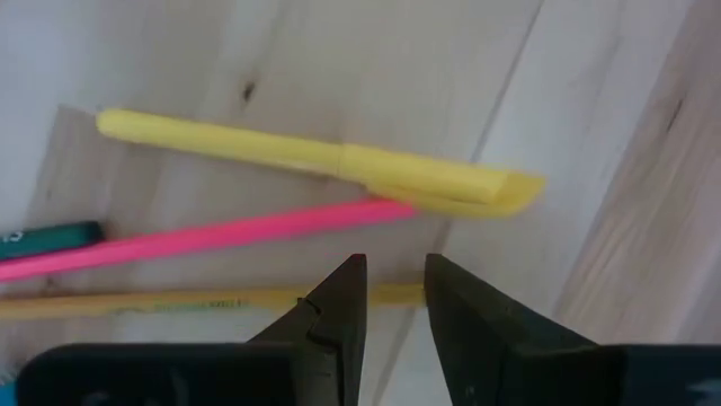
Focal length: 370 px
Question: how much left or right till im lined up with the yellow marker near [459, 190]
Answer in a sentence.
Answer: The left/right gap between the gripper fingers and the yellow marker near [459, 190] measures 2.0 centimeters to the right.

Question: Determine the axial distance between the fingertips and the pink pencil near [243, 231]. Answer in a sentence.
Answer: The gripper's remaining advance to be level with the pink pencil near [243, 231] is 1.3 centimeters.

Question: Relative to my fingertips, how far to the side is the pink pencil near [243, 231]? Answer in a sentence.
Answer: The off-center distance of the pink pencil near [243, 231] from the gripper centerline is 4.9 centimeters to the left.

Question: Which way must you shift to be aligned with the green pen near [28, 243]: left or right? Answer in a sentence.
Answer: Measured against the claw, the green pen near [28, 243] lies left.

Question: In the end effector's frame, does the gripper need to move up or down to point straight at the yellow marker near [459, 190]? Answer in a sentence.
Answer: In the gripper's frame, pointing straight at the yellow marker near [459, 190] requires the gripper to move up.

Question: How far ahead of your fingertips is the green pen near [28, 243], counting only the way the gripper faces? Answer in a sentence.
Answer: The forward offset of the green pen near [28, 243] from the gripper's fingertips along the approach axis is 1.0 centimeters.

